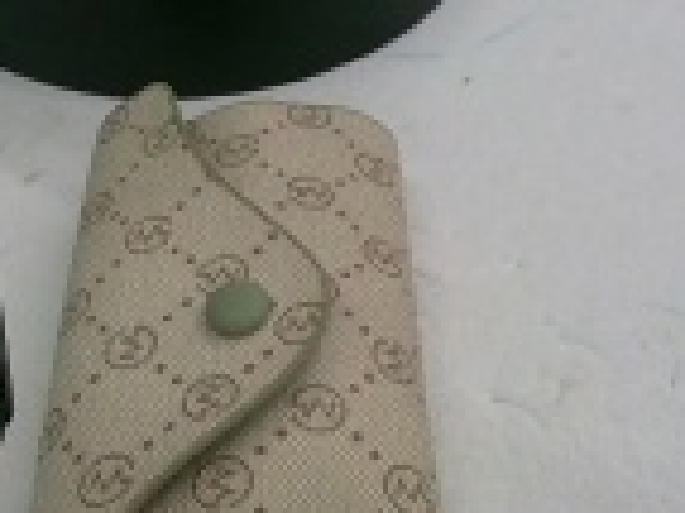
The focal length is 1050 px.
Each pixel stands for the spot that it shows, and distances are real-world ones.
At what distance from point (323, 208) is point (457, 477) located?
0.171 ft

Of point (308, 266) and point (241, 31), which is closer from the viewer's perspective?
point (308, 266)

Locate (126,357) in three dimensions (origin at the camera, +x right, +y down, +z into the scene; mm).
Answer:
(-33, 15, 157)

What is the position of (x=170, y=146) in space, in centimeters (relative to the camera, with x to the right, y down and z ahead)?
(-3.1, -2.0, 18.9)

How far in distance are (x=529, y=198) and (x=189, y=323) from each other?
9.2 centimetres

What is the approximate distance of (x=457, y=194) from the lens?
0.735ft

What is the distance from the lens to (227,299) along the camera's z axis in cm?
15.8

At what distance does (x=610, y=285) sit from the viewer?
0.670ft

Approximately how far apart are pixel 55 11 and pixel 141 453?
13.3 cm

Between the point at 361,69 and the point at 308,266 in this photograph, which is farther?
the point at 361,69

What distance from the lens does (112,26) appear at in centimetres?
23.9

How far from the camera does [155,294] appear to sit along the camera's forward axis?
0.164 metres

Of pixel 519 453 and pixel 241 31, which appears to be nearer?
pixel 519 453

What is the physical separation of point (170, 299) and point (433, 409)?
5.2 centimetres

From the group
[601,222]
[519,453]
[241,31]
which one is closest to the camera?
[519,453]

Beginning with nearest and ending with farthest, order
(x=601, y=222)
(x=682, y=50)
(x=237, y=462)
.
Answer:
(x=237, y=462)
(x=601, y=222)
(x=682, y=50)

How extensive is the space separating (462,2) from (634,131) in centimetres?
6.6

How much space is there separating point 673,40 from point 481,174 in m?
0.071

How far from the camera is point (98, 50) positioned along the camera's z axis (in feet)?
0.801

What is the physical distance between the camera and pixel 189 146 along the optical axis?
18.8 centimetres

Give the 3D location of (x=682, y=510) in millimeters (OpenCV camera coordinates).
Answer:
(55, 41, 168)

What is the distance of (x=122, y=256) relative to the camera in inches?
6.80

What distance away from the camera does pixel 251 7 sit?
0.236m
